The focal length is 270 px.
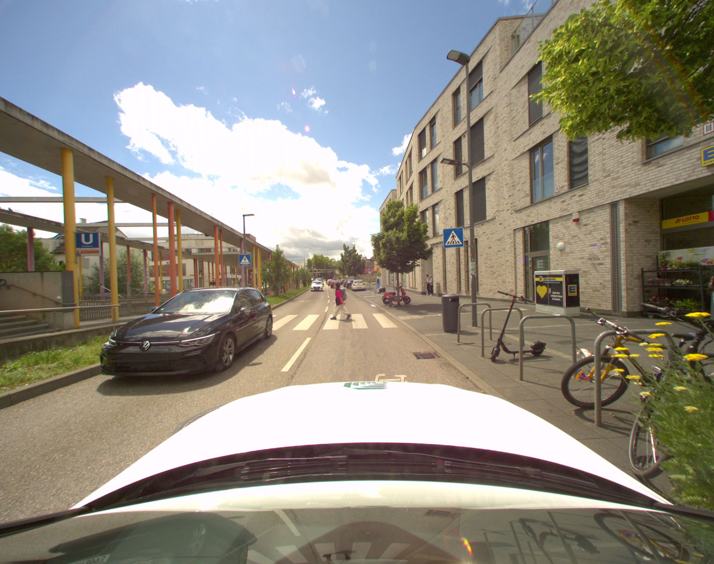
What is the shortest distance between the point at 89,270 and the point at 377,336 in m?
56.4

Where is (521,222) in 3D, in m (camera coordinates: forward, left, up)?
(12.66, -7.57, 2.69)

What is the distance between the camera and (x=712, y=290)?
554 cm

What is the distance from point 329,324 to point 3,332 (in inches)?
357

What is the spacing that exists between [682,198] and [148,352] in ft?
46.6

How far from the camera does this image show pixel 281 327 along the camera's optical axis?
30.0 feet

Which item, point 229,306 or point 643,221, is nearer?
point 229,306

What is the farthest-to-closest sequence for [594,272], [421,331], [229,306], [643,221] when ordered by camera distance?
1. [594,272]
2. [643,221]
3. [421,331]
4. [229,306]

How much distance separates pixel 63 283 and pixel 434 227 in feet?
66.9

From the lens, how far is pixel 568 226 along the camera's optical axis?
1025cm

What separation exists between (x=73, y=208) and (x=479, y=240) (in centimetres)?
1824

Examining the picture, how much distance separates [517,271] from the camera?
13.1 m

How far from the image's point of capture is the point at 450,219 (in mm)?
18716

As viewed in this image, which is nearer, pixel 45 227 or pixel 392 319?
pixel 392 319

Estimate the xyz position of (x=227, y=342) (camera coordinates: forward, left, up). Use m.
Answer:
(4.79, 2.42, -1.09)

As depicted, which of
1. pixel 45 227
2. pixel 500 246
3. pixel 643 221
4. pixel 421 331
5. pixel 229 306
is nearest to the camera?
pixel 229 306

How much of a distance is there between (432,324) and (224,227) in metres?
19.9

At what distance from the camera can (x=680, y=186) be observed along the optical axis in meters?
7.34

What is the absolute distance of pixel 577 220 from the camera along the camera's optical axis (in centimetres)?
985

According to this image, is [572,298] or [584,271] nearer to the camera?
[572,298]

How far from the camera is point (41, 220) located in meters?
18.3

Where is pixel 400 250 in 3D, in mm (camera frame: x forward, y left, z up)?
(14464, -2088, 1591)

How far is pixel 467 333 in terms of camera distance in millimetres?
7190
